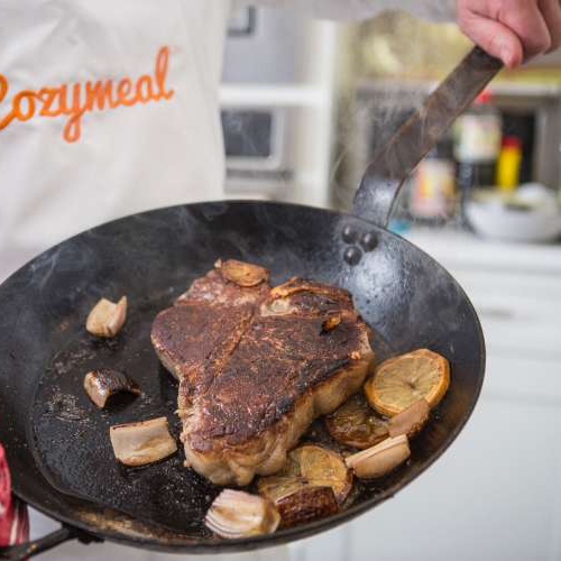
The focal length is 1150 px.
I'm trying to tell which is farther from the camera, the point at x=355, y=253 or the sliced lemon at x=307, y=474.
The point at x=355, y=253 is more distant.
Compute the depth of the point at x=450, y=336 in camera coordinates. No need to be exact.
Estimated at 78 cm.
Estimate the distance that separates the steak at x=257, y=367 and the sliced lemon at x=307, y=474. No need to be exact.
Just about 9 cm.
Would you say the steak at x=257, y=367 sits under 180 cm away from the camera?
Yes
